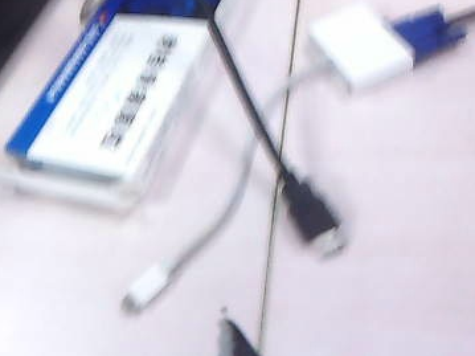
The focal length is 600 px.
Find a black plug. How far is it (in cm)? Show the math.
Location: (315, 220)
Edges: (294, 180), (333, 253)
Size in the image = sqrt((333 - 294)^2 + (253 - 180)^2) = 83 px
Actual size: about 4.1 cm
Depth = focal length * actual size / size in the image = 600 * 4.1 / 83 = 29.6 cm
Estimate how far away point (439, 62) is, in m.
0.365
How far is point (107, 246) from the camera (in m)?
0.340
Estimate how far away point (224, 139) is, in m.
0.370
